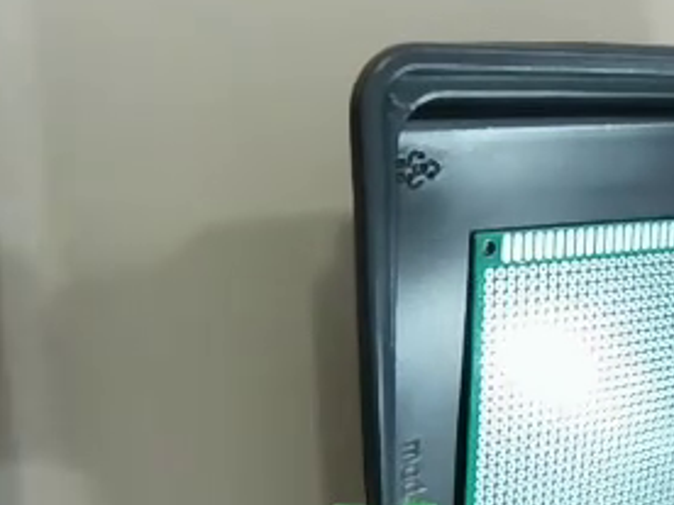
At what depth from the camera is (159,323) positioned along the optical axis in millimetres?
175

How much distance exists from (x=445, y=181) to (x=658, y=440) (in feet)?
0.25

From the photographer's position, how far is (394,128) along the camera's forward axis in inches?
4.55

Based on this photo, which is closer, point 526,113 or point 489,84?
point 489,84

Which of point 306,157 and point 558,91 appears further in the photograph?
point 306,157

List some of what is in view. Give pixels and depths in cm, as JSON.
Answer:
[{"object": "black tray", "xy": [384, 306], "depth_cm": 12.0}]

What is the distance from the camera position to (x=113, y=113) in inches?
6.52

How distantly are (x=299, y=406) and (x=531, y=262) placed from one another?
0.204 feet

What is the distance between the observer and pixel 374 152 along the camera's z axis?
115 millimetres

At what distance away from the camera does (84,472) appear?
0.568 feet

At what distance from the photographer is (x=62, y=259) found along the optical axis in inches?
6.54

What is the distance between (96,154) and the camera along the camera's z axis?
166 millimetres

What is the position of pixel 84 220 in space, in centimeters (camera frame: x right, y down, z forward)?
(-4.9, -0.6, 16.6)

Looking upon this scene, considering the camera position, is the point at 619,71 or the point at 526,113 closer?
the point at 619,71

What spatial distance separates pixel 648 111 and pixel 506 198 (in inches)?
1.34

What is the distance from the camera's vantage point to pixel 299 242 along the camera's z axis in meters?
0.18

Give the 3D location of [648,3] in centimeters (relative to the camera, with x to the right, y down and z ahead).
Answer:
(7.8, -6.3, 20.5)

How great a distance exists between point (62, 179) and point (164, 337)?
38mm
